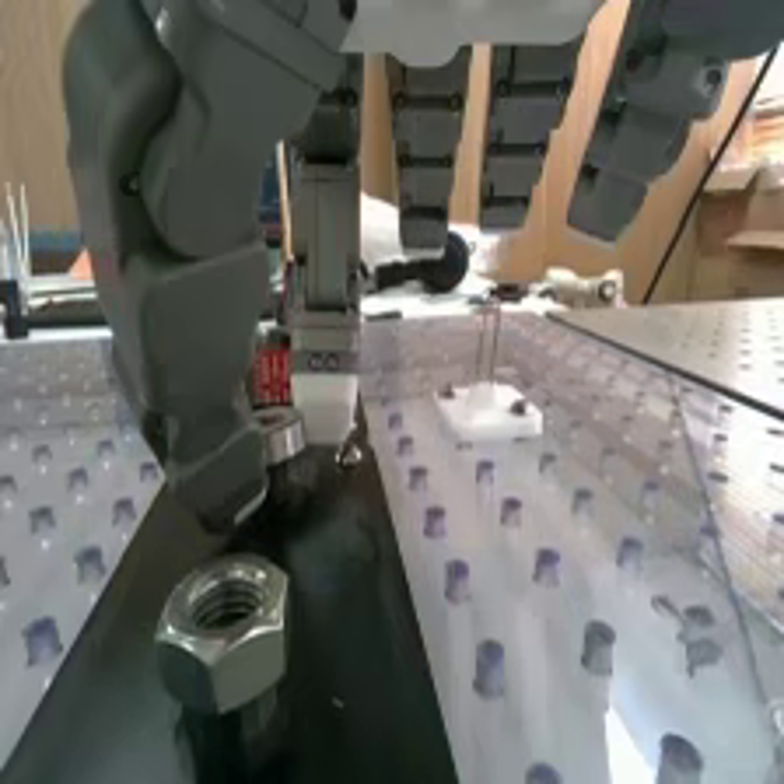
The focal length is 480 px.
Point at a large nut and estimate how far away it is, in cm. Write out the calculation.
Pixel: (222, 631)
Opposite edges: (159, 635), (285, 635)
Span in the image = 285 − 159 = 126 px
Physical span ≈ 1.8 cm
Distance from the camera = focal length × physical span ÷ span in the image = 480 × 1.8 ÷ 126 = 6.9 cm
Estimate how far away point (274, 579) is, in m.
0.078
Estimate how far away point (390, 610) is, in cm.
10.1
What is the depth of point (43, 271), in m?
2.002
